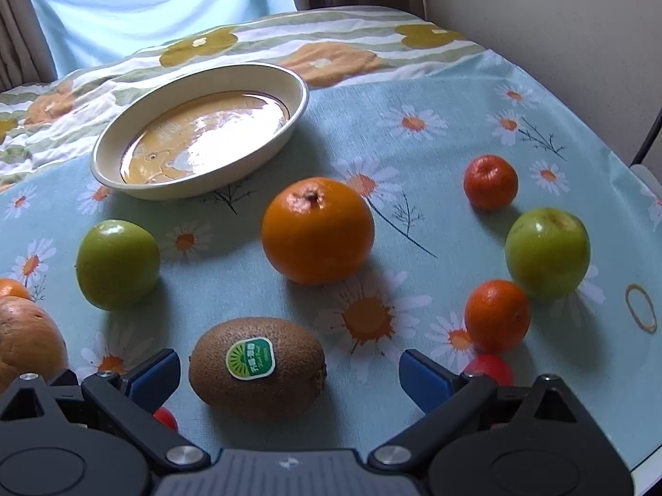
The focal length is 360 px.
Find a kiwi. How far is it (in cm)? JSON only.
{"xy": [273, 380], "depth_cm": 13.9}
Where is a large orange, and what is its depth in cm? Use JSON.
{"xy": [318, 226], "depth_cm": 16.9}
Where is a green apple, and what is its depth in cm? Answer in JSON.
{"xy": [547, 248], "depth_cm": 14.2}
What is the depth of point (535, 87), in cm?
28.3
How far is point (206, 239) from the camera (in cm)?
23.4
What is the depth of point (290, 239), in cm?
17.3
